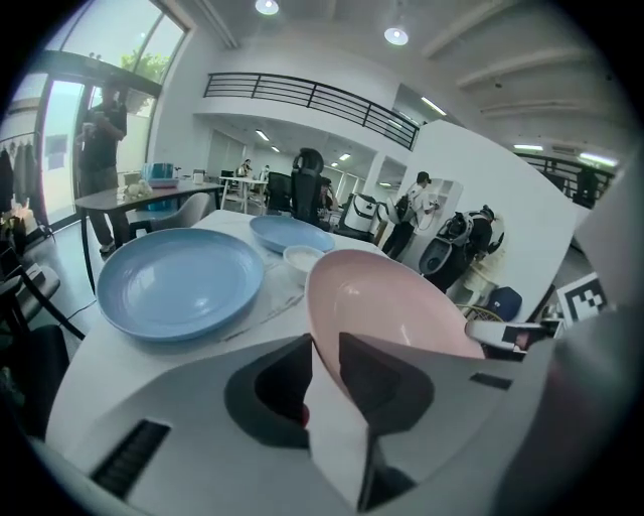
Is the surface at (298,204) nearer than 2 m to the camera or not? Yes
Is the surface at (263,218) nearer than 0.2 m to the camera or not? No
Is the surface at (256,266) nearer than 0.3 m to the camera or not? Yes
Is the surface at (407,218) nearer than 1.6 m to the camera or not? No
